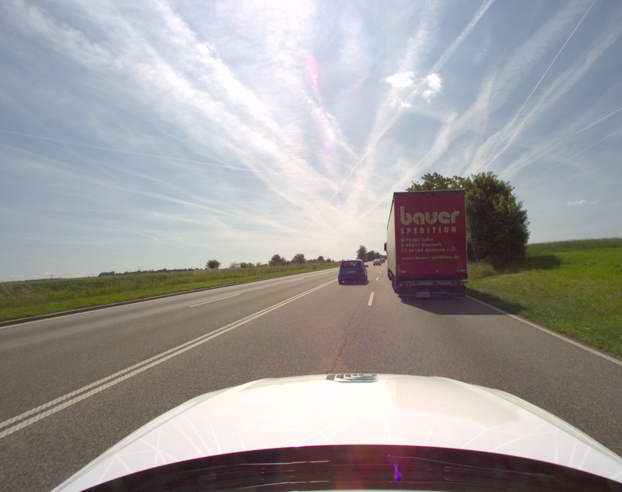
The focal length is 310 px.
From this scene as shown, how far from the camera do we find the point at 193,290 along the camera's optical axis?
1812cm

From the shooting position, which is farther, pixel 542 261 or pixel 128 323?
pixel 542 261

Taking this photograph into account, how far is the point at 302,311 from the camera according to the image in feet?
30.6

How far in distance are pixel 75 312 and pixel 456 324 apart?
39.2ft

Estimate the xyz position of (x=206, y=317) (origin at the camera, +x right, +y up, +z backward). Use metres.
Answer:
(-2.91, -2.02, -9.26)

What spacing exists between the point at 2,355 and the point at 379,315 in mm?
7607

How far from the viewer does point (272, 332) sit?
6740mm

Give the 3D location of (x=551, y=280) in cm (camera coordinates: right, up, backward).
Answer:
(1033, -143, -1224)

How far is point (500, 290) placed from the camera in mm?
11999

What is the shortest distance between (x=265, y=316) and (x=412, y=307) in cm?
447

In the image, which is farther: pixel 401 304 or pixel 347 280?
pixel 347 280

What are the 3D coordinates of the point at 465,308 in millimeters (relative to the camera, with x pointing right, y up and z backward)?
(4622, -1842, -8784)

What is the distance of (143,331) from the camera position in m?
7.69

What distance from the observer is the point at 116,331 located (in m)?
7.96

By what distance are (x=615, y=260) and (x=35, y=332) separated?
73.2 ft

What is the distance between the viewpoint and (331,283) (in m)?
20.2

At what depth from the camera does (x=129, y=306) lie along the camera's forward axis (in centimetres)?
1282

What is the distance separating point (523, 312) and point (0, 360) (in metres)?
10.6

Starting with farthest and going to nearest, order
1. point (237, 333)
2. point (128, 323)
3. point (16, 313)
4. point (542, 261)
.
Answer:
point (542, 261), point (16, 313), point (128, 323), point (237, 333)

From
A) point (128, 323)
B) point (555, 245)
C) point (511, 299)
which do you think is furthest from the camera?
point (555, 245)

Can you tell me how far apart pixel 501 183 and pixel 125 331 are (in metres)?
22.6

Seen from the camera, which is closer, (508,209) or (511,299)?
(511,299)

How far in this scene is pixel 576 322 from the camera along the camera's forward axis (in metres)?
6.23
